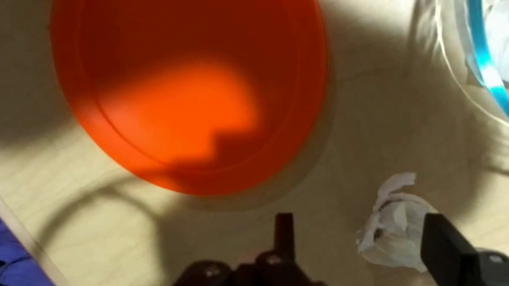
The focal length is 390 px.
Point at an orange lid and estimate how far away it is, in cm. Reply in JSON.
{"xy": [191, 76], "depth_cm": 22.3}
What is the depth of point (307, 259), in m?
0.26
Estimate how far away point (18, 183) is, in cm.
27.4
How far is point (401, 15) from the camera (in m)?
0.20
